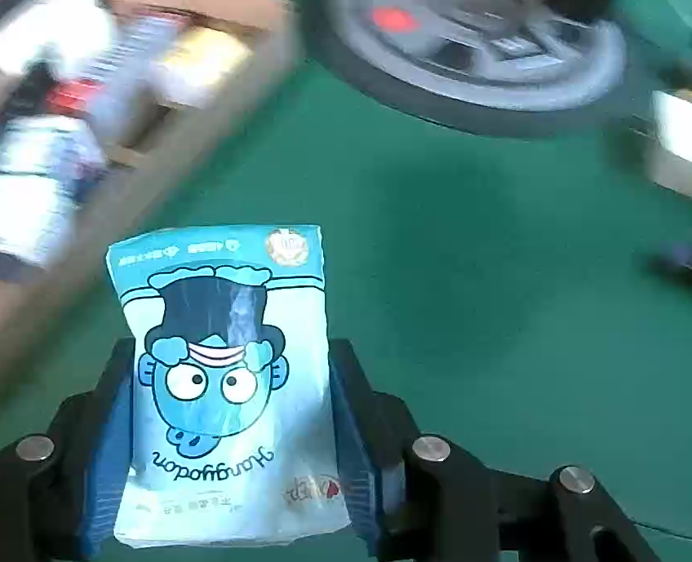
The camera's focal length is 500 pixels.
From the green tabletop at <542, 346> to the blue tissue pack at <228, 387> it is 135 millimeters.
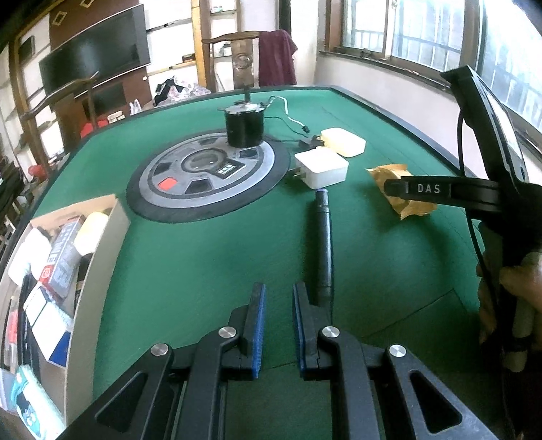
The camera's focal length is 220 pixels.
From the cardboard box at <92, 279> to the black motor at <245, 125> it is 259 millimeters.
